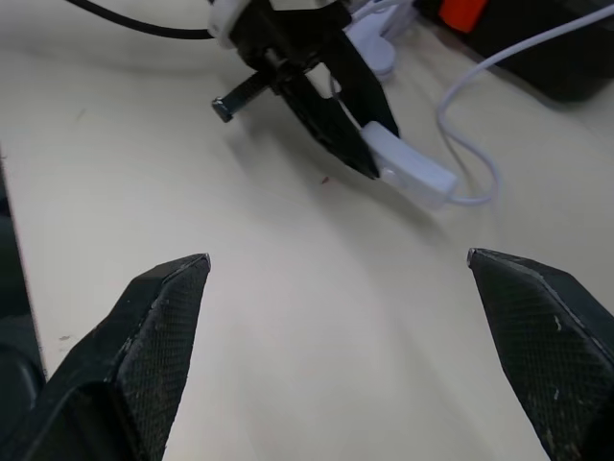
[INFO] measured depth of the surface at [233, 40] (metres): 0.187
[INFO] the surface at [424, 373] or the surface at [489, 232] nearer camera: surface at [424, 373]
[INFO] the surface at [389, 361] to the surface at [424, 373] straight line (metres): 0.018
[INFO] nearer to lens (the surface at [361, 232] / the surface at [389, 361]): surface at [389, 361]
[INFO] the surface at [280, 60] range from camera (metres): 0.183
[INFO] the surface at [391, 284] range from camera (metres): 0.212
